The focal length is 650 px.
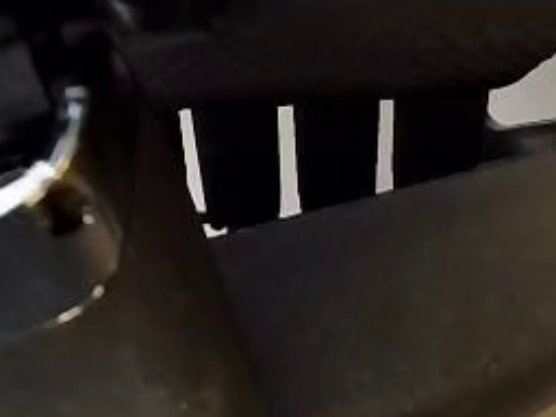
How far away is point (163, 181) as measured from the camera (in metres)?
0.061

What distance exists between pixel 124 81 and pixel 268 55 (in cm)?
1.4

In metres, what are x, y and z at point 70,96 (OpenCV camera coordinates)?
(-0.017, -0.009, 0.057)

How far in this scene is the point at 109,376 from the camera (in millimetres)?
54

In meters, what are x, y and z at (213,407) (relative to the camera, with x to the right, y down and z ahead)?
(-0.006, 0.019, 0.060)

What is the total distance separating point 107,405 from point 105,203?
17 mm

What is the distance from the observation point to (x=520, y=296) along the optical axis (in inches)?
2.95

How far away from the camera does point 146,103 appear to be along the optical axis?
0.063 meters

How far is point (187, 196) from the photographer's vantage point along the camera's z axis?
0.064m

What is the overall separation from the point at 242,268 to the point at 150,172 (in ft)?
0.058

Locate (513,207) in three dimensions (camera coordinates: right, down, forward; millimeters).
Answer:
(26, 0, 75)

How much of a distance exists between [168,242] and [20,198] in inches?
0.53

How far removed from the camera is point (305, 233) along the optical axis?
0.073m

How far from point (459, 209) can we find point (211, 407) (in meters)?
0.035

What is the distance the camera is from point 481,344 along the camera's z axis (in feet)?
0.245

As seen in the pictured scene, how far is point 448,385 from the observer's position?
75 mm

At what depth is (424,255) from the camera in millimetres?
74
